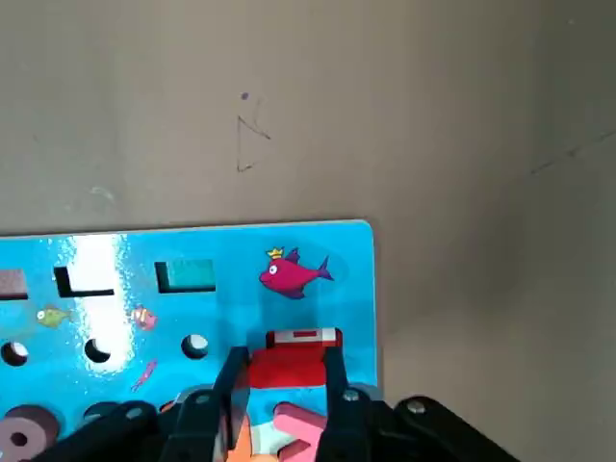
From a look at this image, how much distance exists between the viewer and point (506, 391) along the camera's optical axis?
0.17m

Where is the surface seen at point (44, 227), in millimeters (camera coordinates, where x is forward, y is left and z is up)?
(161, 116, 2)

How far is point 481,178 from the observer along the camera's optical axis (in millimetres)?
153

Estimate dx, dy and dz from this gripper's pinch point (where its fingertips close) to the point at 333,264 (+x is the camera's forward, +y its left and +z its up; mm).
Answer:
(4, -19, 41)

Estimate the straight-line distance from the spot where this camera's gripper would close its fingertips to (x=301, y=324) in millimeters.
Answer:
18

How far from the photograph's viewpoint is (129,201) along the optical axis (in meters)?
0.16

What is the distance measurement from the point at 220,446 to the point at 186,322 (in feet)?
0.24

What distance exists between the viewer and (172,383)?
0.17 m

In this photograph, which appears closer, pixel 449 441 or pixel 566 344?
pixel 449 441

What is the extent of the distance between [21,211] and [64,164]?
0.097 ft

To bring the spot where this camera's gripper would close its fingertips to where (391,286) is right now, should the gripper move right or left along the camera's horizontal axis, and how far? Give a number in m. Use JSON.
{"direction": "right", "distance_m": 0.044}

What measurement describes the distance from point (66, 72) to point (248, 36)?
0.07m

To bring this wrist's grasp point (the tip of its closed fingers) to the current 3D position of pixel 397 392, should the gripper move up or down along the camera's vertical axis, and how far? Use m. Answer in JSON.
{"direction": "down", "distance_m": 0.020}

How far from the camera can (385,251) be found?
6.32 inches

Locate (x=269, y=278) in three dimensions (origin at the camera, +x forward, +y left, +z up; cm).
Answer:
(16.2, 1.7, -2.0)

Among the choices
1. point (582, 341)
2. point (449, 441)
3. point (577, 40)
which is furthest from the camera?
point (582, 341)

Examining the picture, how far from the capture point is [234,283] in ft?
0.53

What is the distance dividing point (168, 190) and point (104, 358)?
0.283ft

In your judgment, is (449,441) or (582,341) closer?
(449,441)

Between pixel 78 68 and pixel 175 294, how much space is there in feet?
0.33

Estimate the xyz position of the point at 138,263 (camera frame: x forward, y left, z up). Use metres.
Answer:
(0.162, 0.075, -0.013)

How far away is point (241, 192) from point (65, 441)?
100mm

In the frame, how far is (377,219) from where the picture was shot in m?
0.16

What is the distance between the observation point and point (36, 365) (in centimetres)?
17.3

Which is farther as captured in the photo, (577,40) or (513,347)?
(513,347)

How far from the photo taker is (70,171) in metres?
0.16

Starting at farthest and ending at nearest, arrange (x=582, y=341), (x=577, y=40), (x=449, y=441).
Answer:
1. (x=582, y=341)
2. (x=577, y=40)
3. (x=449, y=441)
